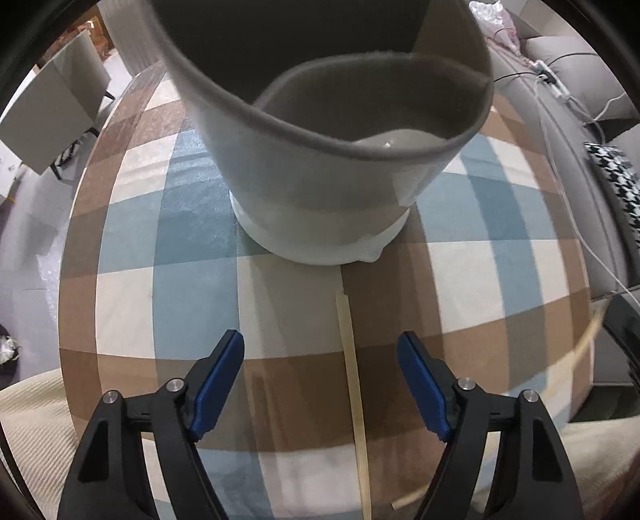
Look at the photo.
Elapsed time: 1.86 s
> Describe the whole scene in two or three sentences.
A black gripper with blue finger pads reaches over a surface covered in checked cloth. A pale container with a smaller rounded form inside its rim stands ahead of it, and a thin wooden stick lies on the cloth. A grey sofa with white cables on it is on the right, and a pale floor is on the left.
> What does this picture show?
A gripper's two open fingers are over a checked cloth, facing a pale container and a thin wooden stick.
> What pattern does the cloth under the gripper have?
Large checks in brown, blue and cream
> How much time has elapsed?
The elapsed time is 1.86 s.
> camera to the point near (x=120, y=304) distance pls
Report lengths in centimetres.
13.4cm
